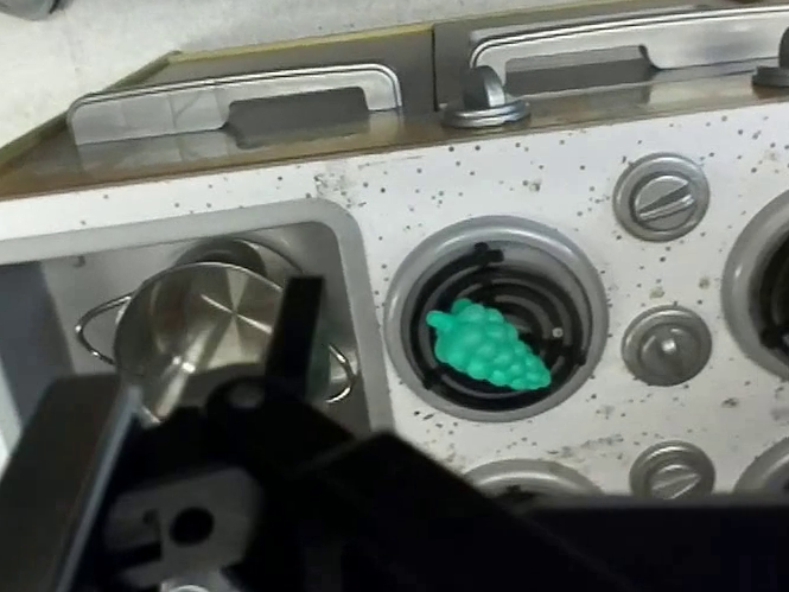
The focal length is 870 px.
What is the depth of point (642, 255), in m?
0.506
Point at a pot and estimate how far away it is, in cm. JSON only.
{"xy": [190, 311], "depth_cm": 55.8}
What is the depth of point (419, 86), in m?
0.652
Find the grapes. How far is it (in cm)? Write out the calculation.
Location: (485, 347)
Endpoints: (426, 322), (547, 368)
Apparent size = √((547 - 426)² + (368 - 322)²) = 129 px
Physical size ≈ 7.6 cm
Depth = focal length · physical size / apparent size = 870 · 7.6 / 129 = 51.3 cm
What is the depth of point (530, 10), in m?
1.004
